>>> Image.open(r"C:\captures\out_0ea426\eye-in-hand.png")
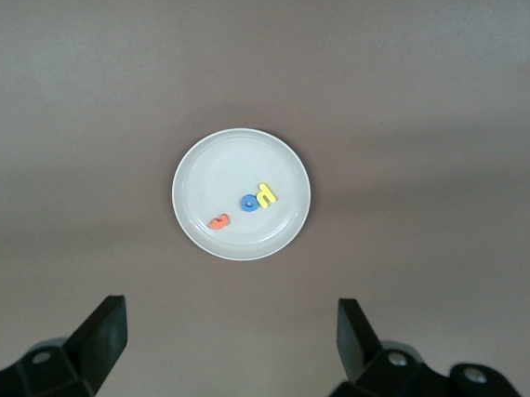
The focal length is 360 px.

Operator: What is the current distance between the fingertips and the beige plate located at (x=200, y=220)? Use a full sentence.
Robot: The beige plate located at (x=200, y=220) is located 15.3 inches from the end effector's fingertips.
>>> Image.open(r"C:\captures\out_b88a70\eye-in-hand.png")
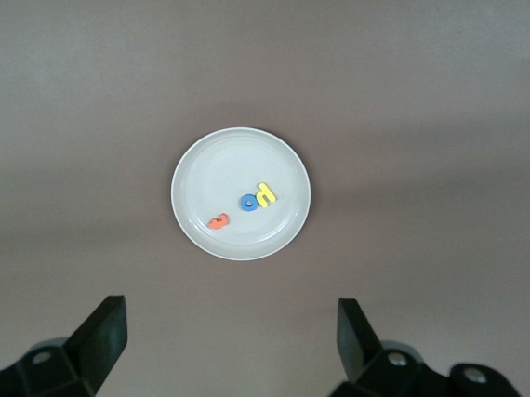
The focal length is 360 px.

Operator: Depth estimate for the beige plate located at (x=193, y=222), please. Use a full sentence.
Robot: The beige plate located at (x=193, y=222) is at a depth of 21.1 inches.
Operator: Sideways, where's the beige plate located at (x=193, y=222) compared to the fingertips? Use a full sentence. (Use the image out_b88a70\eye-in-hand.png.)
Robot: Relative to the jaws, the side-to-side position of the beige plate located at (x=193, y=222) is 3.3 inches to the left.
